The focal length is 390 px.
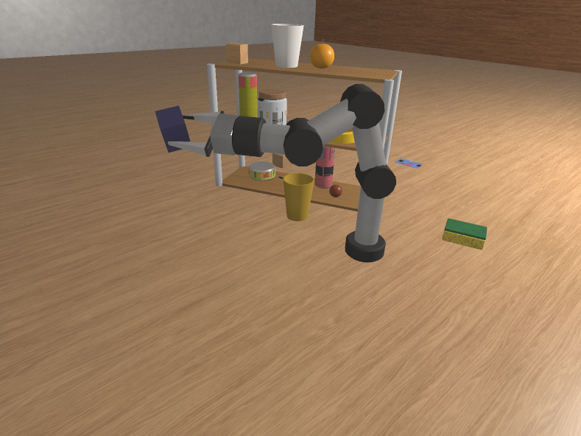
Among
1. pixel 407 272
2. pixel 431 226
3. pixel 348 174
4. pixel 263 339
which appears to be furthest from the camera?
pixel 348 174

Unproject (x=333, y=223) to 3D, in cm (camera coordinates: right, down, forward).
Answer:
(11.2, 1.4, 100.7)

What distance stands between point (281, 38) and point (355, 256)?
564 millimetres

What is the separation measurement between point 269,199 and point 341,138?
0.880ft

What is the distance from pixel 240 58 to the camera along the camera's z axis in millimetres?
1031

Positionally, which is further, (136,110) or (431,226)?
(136,110)

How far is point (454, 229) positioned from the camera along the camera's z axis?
3.051 feet

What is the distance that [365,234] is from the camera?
84.4 cm

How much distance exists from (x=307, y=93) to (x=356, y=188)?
1413mm

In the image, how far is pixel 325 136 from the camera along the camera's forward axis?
2.264ft

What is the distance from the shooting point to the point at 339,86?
2629 mm

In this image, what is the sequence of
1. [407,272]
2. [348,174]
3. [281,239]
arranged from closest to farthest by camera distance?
[407,272] → [281,239] → [348,174]

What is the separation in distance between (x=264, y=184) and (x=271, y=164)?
0.085 meters

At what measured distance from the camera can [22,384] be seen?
0.571m

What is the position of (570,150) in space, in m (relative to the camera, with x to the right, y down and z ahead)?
(1.125, -0.271, 1.575)

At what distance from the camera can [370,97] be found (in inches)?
27.16

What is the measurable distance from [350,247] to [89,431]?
568 mm

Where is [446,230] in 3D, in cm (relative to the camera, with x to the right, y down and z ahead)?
(37.1, 2.9, 93.2)

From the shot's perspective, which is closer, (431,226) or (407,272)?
(407,272)

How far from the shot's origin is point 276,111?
41.58 inches

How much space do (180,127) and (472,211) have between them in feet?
2.666

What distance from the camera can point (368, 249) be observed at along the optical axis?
843 mm

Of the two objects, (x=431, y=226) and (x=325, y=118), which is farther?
(x=431, y=226)
